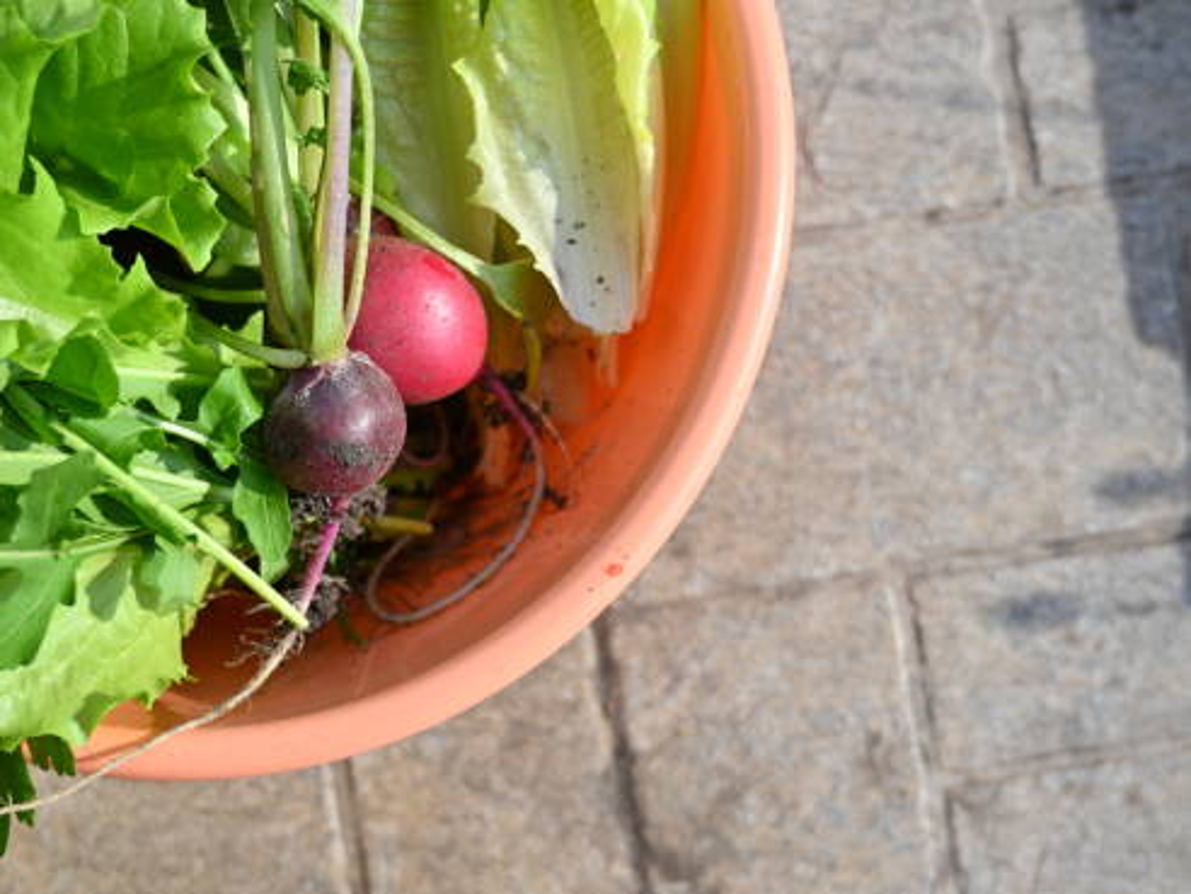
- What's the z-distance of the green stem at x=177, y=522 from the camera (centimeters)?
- 48.0 cm from the camera.
